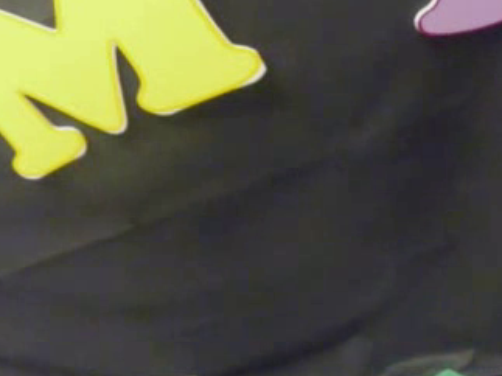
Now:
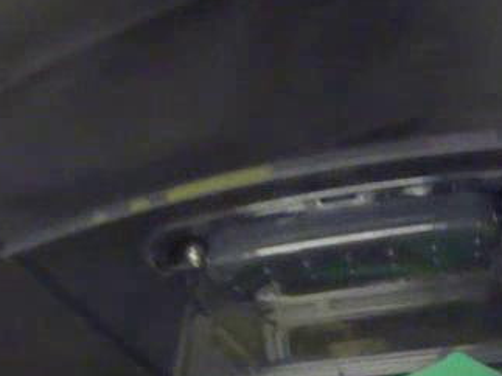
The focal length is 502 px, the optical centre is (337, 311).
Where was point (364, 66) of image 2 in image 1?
[427, 209]
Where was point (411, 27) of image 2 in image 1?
[464, 179]
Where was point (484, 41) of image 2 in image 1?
out of view
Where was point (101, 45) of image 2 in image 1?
[221, 196]
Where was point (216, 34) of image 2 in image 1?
[316, 190]
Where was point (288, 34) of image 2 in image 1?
[371, 190]
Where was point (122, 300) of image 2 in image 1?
out of view
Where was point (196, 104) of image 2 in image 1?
[295, 240]
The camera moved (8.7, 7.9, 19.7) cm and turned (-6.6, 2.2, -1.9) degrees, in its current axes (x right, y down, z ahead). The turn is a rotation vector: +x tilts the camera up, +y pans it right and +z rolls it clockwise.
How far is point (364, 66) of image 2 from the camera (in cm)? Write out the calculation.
In image 1: (427, 209)
Lens distortion: too large to triangulate
Estimated depth ≈ 54.7 cm
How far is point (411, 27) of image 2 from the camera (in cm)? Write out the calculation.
In image 1: (464, 179)
Lens distortion: too large to triangulate
Estimated depth ≈ 49.3 cm
